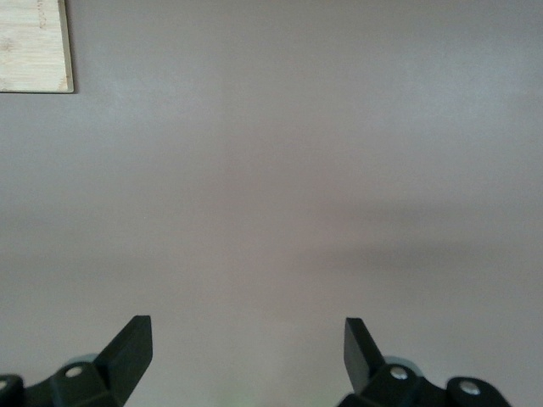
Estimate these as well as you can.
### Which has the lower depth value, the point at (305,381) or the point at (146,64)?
The point at (146,64).

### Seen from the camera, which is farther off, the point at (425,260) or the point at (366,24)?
The point at (425,260).

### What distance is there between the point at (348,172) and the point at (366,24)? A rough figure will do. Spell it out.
Nine inches.

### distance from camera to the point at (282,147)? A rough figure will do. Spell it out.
Twenty-one inches.

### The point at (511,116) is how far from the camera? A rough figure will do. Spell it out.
Twenty-one inches.

